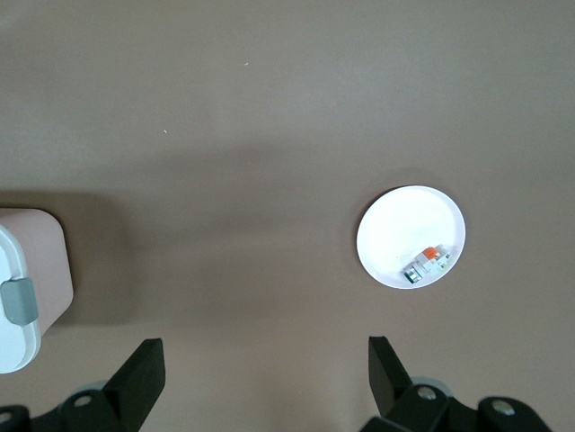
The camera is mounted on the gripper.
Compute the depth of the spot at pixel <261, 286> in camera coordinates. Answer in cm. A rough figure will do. 63
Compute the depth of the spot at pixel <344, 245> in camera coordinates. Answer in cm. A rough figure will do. 61
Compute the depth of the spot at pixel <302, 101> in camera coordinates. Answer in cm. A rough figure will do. 55
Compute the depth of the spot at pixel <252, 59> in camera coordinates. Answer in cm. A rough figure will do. 53
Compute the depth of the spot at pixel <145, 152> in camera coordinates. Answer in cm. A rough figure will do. 57
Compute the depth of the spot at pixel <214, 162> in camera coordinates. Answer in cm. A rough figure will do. 57
